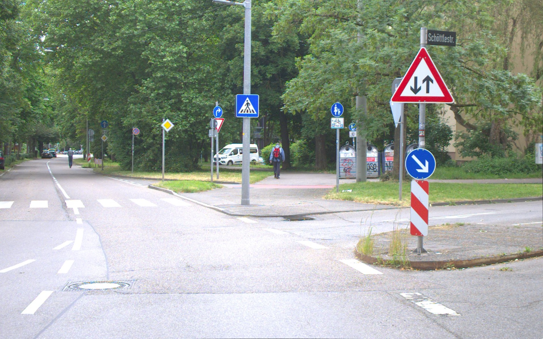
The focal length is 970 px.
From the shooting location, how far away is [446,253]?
1305cm

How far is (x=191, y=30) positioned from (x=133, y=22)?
4517mm

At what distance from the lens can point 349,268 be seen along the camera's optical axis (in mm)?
12784

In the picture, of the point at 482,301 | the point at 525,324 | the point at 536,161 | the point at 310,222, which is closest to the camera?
the point at 525,324

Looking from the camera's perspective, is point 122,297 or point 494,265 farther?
point 494,265

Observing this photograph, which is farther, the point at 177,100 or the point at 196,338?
the point at 177,100

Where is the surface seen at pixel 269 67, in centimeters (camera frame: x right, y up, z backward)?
(0, 583, -5784)

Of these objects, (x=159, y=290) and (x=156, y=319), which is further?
(x=159, y=290)

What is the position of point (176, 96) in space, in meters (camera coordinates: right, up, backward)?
(-5.88, 4.38, -61.40)

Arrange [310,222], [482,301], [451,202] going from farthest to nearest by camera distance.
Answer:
[451,202], [310,222], [482,301]

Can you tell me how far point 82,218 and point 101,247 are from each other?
274 inches

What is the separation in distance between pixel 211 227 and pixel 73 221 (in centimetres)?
359

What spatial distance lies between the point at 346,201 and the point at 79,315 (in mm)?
17936

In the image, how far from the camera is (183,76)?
59.8 metres

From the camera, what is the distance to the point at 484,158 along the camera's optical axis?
55.4 metres

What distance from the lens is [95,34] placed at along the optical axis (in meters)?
62.6

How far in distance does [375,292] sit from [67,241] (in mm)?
7597

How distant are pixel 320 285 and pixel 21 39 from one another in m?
24.7

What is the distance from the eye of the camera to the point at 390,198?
2659 centimetres

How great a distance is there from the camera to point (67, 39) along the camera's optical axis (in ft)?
207

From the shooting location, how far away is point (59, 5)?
6212 centimetres

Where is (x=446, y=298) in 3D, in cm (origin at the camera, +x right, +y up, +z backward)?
(187, -139, -1023)

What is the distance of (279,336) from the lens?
319 inches
